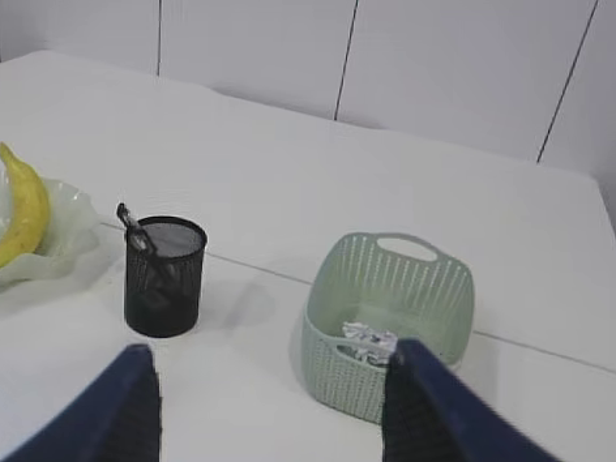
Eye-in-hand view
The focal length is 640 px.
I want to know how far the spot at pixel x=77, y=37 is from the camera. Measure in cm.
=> approx. 139.4 centimetres
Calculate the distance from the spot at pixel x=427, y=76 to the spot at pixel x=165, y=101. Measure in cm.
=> approx. 50.9 centimetres
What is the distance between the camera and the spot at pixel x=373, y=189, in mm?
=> approx. 1048 millimetres
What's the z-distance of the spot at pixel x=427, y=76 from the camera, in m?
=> approx. 1.205 metres
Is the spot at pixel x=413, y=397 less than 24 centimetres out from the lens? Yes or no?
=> yes
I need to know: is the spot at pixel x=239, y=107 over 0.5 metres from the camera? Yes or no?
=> yes
